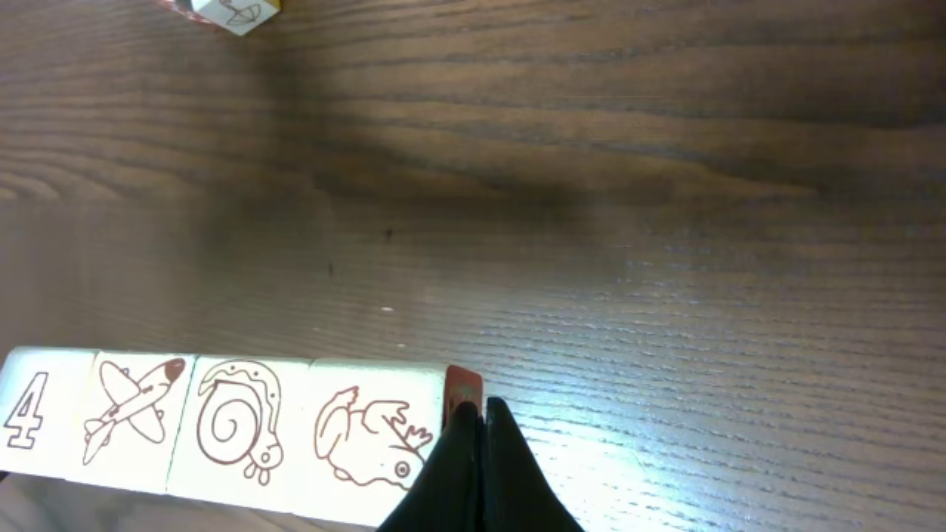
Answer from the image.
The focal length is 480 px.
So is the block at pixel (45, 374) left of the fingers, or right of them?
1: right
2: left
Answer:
2: left
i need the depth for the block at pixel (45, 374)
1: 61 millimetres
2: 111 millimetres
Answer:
2: 111 millimetres
